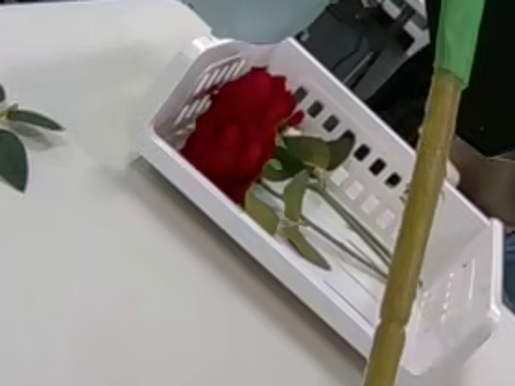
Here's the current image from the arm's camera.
Operator: please estimate depth for the red flower near (240,130)
Robot: I'd estimate 0.660 m.
Operator: For my lab report, what is the width of the red flower near (240,130)?
Robot: Probably around 0.075 m.
